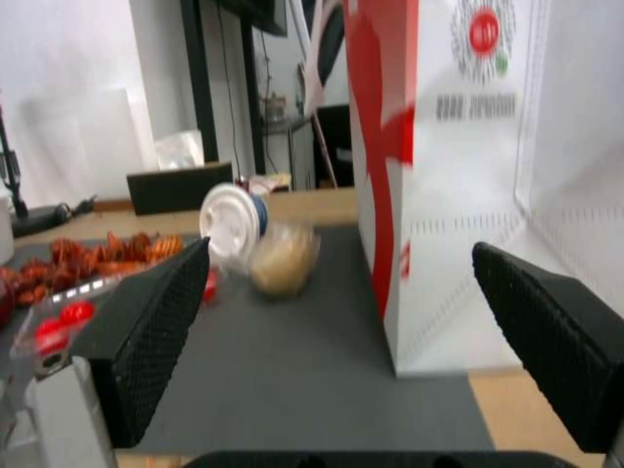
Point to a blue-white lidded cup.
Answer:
(231, 218)

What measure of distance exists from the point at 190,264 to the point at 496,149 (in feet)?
0.69

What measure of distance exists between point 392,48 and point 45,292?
497 mm

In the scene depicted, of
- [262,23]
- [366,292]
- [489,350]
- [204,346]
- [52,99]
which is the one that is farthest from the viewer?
[262,23]

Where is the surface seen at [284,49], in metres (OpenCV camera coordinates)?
(-0.240, -1.178, 2.658)

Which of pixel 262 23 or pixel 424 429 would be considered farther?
pixel 262 23

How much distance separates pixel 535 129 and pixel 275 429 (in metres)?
0.24

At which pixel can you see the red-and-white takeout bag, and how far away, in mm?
(455,163), 217 mm

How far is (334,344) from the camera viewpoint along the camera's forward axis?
30.1 cm

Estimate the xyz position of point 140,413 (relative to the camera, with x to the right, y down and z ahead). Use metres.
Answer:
(-0.041, 0.032, 0.074)

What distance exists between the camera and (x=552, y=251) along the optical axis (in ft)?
0.77

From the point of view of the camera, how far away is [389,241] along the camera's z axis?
0.25 meters

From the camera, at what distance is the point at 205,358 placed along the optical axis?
306mm

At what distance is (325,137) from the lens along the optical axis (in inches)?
109.51

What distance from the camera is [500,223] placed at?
8.98 inches

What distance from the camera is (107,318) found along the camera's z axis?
0.08 m

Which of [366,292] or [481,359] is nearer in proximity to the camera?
[481,359]

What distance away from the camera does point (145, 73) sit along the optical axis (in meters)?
0.82

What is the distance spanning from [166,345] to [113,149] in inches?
34.96

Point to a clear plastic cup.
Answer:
[282, 259]
